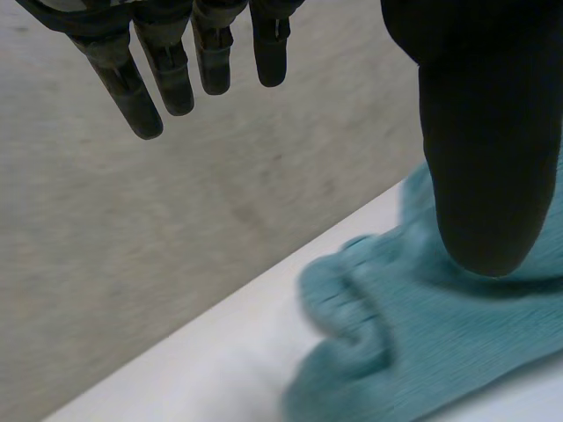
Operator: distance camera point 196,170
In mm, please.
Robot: 573 millimeters.
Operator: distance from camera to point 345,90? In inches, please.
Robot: 28.2 inches.
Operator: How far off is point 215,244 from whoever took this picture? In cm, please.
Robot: 57.8 centimeters.
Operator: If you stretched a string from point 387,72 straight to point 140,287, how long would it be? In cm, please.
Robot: 67.1 centimeters.
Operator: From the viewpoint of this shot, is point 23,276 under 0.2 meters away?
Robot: No.
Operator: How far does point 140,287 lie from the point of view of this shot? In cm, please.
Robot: 52.3 centimeters.
